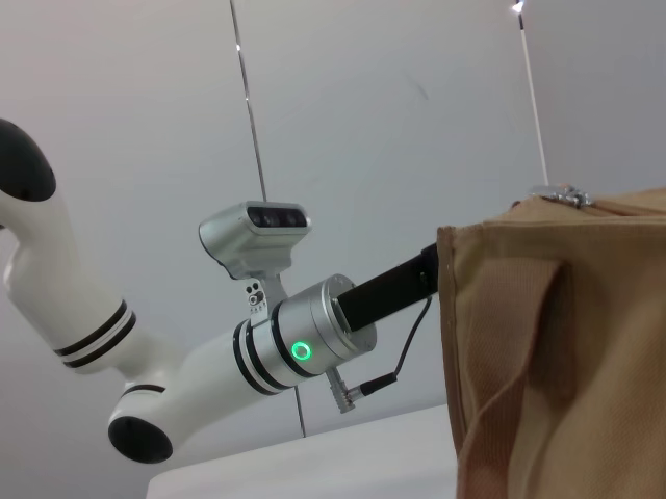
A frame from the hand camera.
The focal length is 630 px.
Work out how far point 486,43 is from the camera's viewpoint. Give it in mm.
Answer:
894 mm.
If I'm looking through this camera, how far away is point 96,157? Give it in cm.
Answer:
77.6 cm.
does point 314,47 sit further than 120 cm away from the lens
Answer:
No.
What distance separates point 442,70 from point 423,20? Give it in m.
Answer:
0.073 m.
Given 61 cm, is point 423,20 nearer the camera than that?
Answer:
No.
